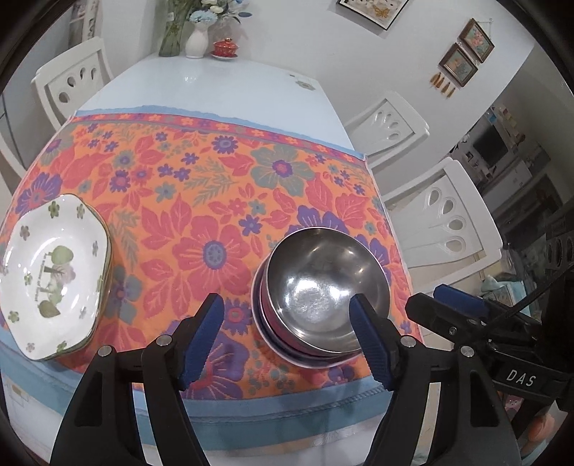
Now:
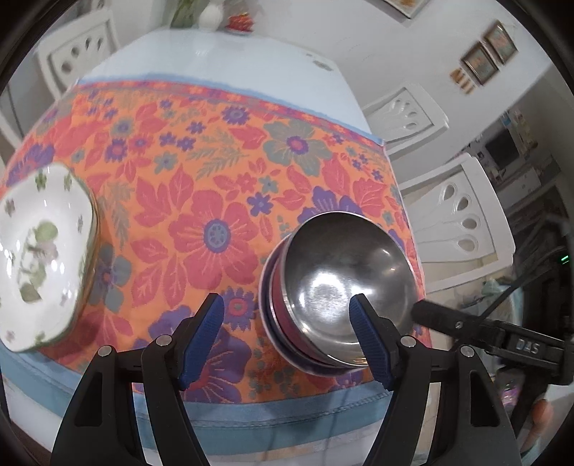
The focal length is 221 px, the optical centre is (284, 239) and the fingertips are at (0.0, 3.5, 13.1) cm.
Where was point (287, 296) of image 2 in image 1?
[274, 300]
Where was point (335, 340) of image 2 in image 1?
[321, 336]
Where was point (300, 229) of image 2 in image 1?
[279, 245]
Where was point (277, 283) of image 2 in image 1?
[264, 291]
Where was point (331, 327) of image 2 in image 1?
[315, 325]
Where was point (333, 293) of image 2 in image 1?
[315, 297]
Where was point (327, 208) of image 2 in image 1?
[311, 224]
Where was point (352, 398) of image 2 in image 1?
[346, 393]
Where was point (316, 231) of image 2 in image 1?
[294, 246]
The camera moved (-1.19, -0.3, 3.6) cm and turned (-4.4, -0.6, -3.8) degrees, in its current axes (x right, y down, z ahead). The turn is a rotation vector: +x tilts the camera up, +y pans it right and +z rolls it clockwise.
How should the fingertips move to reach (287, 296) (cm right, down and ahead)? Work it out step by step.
Same point in image 1: (274, 300)
Lens distortion: small
Without the rotation = (274, 300) rotated by (4.4, 0.6, 3.8) degrees = (273, 281)
Shift in y = 281 - 296 = -15 px
Pixels from centre = 281 - 239 = 42 px
Depth = (focal length × move down - pixels from centre × move ahead) / shift = (221 × (-0.3) - 42 × 3.6) / (-15) = (-66.3 - 151.2) / (-15) = -217.5 / (-15) = 14.5 cm
Right of the camera = (x - centre x) × depth / focal length = (287 - 284) × 14.5 / 221 = 0.2 cm
Down from the camera = (y - centre y) × depth / focal length = (296 - 239) × 14.5 / 221 = 3.7 cm
From the fingertips = (right, down, depth) - fingertips = (0.2, 3.7, 14.5) - (0.0, 3.5, 13.1) = (0.2, 0.2, 1.4) cm
Is that point where the fingertips would close? maybe
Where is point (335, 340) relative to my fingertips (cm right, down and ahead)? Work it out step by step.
Same point in image 1: (321, 336)
Lens distortion: too large to triangulate
Estimated depth ≈ 15.0 cm
Right of the camera ≈ 3.8 cm
Down from the camera ≈ 7.5 cm
From the fingertips = (right, down, depth) - fingertips = (3.8, 7.5, 15.0) - (0.0, 3.5, 13.1) = (3.8, 4.0, 1.9) cm
Is that point where the fingertips would close? no
